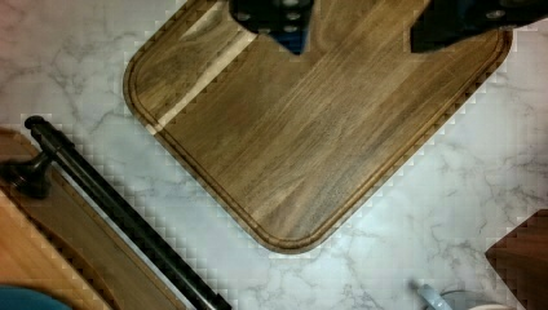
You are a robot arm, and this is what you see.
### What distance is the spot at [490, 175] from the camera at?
Its depth is about 452 mm.

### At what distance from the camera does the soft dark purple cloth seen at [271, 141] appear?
I can't see the soft dark purple cloth here.

